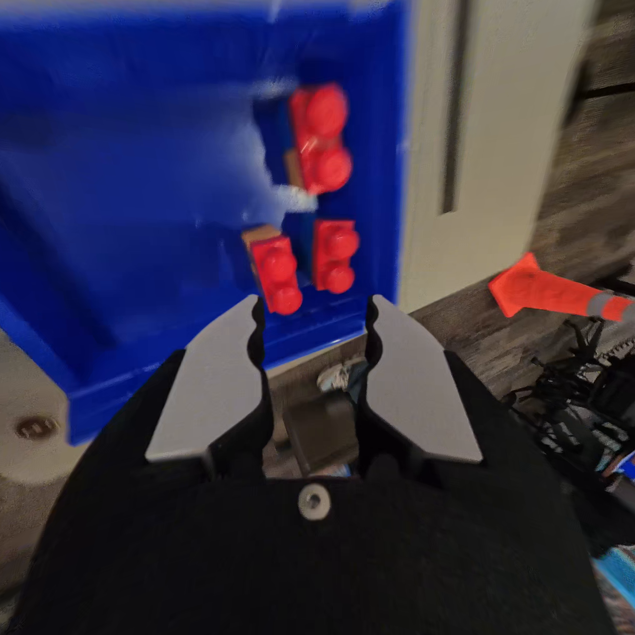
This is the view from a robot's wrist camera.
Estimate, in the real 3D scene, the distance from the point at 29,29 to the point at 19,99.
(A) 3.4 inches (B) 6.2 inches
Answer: (A) 3.4 inches
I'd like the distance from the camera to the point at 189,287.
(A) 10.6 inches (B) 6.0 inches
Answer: (A) 10.6 inches
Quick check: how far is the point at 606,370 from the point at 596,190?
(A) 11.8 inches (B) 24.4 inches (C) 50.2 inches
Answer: (C) 50.2 inches
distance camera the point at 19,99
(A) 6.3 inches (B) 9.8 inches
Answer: (A) 6.3 inches
